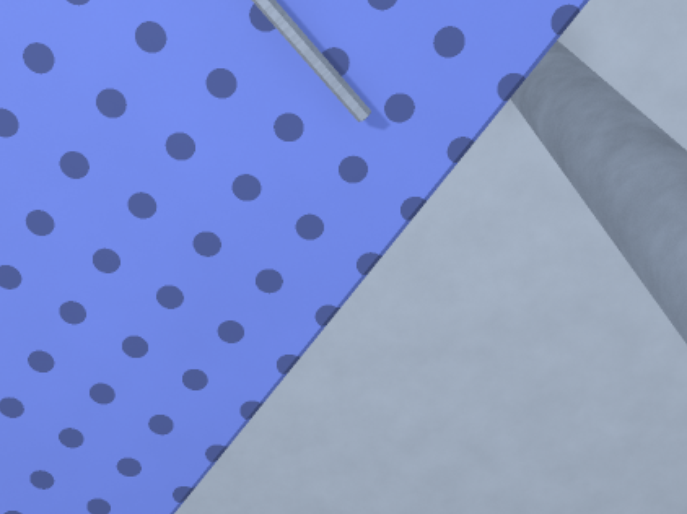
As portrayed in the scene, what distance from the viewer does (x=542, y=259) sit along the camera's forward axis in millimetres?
1188

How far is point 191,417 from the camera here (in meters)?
0.30

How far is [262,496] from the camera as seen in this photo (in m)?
1.38

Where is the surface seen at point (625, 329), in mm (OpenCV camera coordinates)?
(420, 108, 1244)

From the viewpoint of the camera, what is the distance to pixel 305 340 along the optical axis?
0.28 metres

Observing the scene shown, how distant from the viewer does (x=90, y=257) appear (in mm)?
267

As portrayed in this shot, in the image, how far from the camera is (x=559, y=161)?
0.79 metres

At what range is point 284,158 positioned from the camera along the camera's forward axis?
253 mm

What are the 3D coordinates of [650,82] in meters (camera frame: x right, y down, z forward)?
(0.397, -0.227, 1.073)

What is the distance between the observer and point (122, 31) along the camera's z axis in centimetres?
23.5

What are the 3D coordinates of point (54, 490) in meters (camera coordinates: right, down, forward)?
(-0.109, 0.088, 0.311)

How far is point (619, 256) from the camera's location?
3.897 feet
